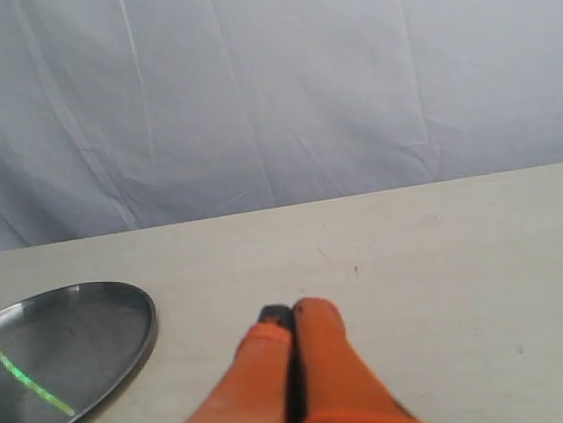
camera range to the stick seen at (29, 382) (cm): 52.1
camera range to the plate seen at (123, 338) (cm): 54.5
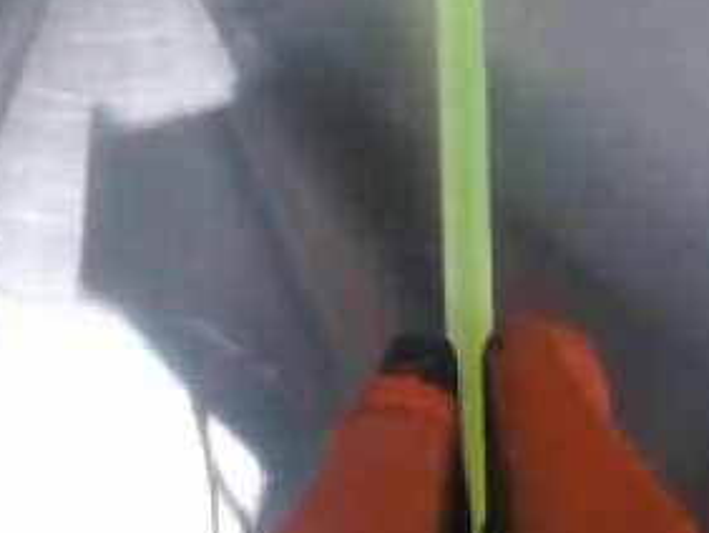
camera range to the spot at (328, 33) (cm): 14.6
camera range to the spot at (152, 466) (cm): 15.4
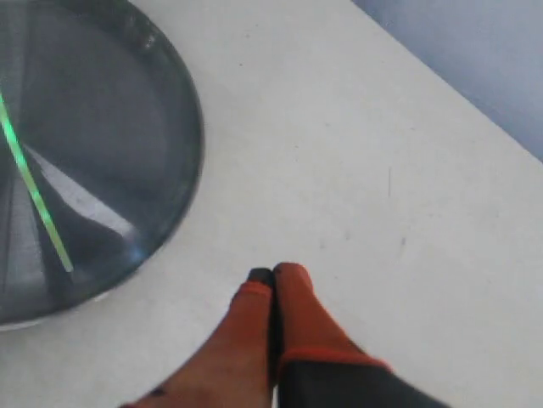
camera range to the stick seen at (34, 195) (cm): 29.0
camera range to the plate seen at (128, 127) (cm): 31.9
